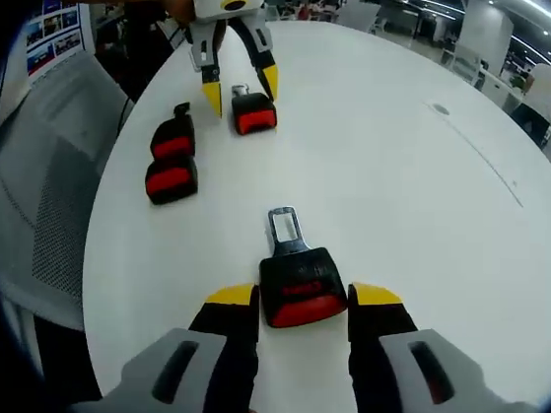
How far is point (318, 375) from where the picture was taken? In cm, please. About 10.3 cm.
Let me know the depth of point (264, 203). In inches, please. Around 7.4 in.
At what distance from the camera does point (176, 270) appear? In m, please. Its depth is about 0.151 m.
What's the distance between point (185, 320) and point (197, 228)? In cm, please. Best guess: 8.0 cm.
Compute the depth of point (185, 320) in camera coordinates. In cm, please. It's 12.8 cm away.
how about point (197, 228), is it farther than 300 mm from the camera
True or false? False.
